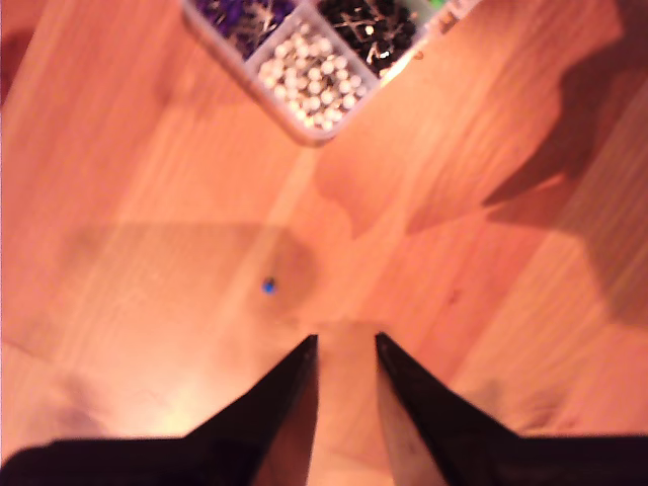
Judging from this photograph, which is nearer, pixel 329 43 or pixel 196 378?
pixel 329 43

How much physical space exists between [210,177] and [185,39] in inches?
1.77

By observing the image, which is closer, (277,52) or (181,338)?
(277,52)

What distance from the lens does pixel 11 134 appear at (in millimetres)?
155

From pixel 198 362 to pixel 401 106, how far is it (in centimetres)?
12.0

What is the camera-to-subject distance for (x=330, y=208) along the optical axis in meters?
0.165

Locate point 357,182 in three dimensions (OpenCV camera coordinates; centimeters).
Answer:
(1.0, -2.4, 16.3)

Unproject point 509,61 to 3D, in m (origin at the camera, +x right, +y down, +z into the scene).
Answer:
(0.061, -0.064, 0.157)

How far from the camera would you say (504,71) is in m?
0.158

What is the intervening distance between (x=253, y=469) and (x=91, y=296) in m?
0.122

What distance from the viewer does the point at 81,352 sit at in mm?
172

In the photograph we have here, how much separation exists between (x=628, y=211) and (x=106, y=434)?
0.215 meters

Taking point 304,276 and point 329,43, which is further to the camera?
point 304,276

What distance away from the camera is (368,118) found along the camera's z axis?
0.159m

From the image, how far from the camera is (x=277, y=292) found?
171 millimetres

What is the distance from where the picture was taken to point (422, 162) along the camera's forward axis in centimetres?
16.3

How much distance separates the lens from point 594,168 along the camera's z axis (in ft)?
0.545

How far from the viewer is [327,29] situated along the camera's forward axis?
14.1 centimetres

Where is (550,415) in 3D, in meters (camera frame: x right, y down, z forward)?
(0.088, 0.067, 0.185)

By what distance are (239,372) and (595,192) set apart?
14.8cm

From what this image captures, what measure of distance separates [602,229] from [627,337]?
0.045 m
